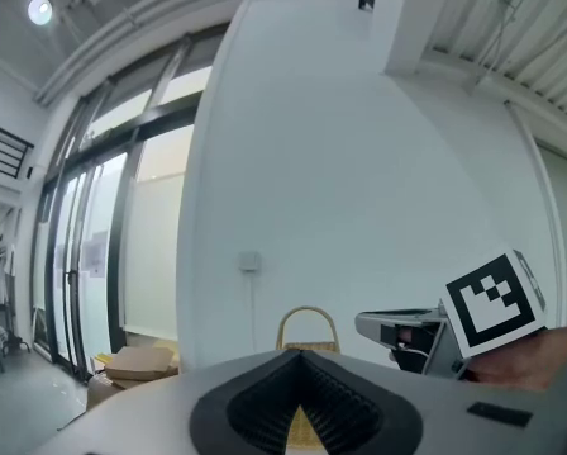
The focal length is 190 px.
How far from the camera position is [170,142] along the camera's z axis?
165.6 cm

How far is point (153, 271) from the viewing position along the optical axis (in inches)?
50.69

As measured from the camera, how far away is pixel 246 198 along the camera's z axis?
90.3cm

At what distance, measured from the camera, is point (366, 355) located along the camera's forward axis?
644mm

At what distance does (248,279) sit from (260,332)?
23.6cm

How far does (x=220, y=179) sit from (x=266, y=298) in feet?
2.045

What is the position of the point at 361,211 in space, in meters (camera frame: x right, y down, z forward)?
(0.342, -0.079, 0.809)

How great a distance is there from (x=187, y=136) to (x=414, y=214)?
186.3cm

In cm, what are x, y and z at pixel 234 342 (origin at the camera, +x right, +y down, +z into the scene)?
(-22.3, 50.0, 73.7)

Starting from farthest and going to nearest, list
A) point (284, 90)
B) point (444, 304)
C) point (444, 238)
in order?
1. point (284, 90)
2. point (444, 238)
3. point (444, 304)

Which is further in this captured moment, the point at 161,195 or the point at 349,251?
the point at 161,195

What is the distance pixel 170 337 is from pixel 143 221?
3.131 ft

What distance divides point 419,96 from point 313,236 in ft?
3.767

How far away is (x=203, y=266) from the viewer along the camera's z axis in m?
0.849

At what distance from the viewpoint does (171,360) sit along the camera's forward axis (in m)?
0.678

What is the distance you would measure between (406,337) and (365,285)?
0.635m

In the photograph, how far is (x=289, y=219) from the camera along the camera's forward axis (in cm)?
84.5

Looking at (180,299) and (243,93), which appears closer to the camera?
(180,299)

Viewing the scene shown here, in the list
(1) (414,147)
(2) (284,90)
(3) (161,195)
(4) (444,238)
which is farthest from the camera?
(3) (161,195)

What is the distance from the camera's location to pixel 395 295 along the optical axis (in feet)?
2.277

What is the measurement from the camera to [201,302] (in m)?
0.807

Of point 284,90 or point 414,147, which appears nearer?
point 414,147

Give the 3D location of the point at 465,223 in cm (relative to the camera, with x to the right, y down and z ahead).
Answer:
(89.2, -5.1, 72.2)
